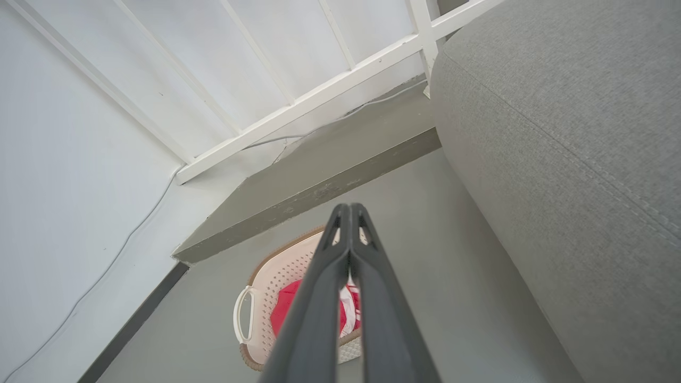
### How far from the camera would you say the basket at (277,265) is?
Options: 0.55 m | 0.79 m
0.55 m

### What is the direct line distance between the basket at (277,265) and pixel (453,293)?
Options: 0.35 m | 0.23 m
0.35 m

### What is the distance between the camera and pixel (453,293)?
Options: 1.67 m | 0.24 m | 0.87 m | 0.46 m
0.46 m

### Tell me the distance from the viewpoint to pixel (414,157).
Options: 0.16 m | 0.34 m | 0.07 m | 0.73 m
0.73 m

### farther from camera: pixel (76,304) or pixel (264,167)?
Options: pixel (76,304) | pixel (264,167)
pixel (264,167)

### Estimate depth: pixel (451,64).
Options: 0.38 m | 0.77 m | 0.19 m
0.38 m

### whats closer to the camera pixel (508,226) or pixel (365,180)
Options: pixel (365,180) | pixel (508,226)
pixel (508,226)

